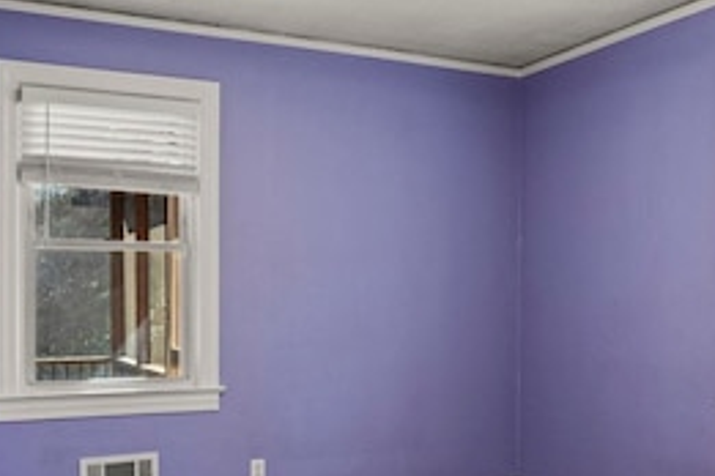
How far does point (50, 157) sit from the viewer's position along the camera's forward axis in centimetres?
443

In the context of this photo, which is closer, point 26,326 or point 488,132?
point 26,326

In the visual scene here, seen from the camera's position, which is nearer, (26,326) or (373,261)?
(26,326)

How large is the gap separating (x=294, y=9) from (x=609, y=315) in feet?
7.50

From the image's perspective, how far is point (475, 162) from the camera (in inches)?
217

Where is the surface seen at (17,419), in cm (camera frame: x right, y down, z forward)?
(-161, 87, 430)

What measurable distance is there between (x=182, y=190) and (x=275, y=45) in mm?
969

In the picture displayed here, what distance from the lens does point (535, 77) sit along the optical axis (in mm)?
5539

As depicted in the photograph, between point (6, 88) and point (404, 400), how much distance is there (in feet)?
8.83

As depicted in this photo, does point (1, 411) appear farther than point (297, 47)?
No

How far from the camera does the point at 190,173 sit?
4.74 metres

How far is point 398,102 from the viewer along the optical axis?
5.33m

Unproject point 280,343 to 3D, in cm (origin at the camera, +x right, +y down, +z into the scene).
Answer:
(-42, 58, 493)

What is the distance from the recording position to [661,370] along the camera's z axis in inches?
176

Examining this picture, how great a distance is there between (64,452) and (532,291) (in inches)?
110

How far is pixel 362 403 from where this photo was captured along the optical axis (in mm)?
5131

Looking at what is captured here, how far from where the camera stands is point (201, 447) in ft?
15.4

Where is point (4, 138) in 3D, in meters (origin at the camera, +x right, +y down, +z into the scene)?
(-1.67, -0.47, 4.34)

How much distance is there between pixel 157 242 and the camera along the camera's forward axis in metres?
4.71

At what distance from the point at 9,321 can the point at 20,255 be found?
316 mm

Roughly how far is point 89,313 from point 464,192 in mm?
2286
